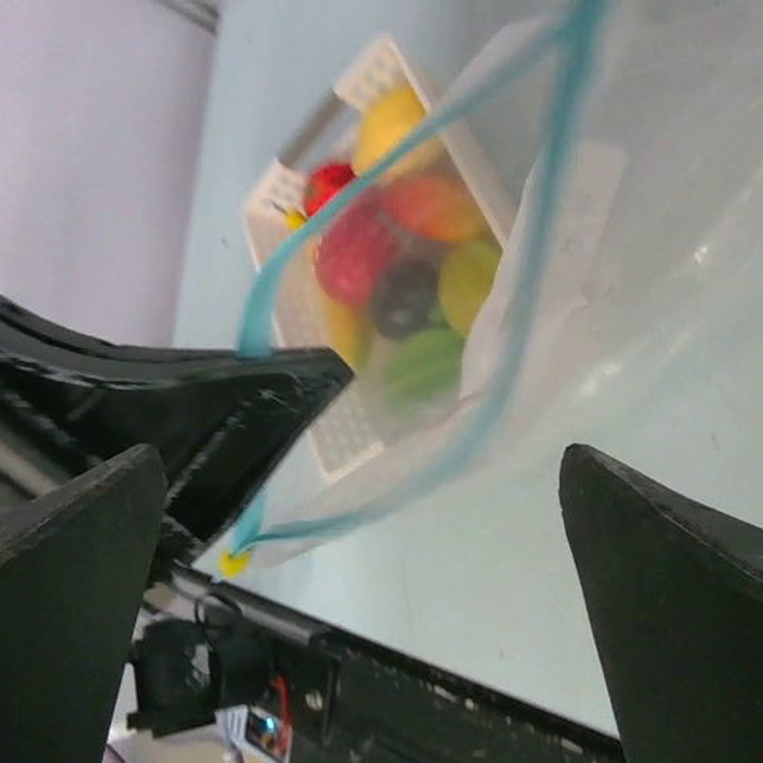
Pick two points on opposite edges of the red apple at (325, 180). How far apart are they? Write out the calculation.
Actual size ≈ 4.9 cm
Endpoints: (303, 201), (346, 163)
Size in pixels = √((346 - 303)² + (201 - 163)²) = 57 px
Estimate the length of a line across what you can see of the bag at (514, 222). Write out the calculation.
Actual size ≈ 24.6 cm
Endpoints: (429, 116), (647, 386)
Size in pixels = √((647 - 429)² + (386 - 116)²) = 347 px
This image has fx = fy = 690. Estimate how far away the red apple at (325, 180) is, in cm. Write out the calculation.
Distance = focal length × actual size / size in pixels = 690 × 4.9 / 57 = 59.3 cm
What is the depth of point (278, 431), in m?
0.241
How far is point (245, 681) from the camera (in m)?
0.597
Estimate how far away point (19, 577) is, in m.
0.088
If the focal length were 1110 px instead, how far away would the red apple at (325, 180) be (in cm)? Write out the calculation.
Distance = focal length × actual size / size in pixels = 1110 × 4.9 / 57 = 95.4 cm
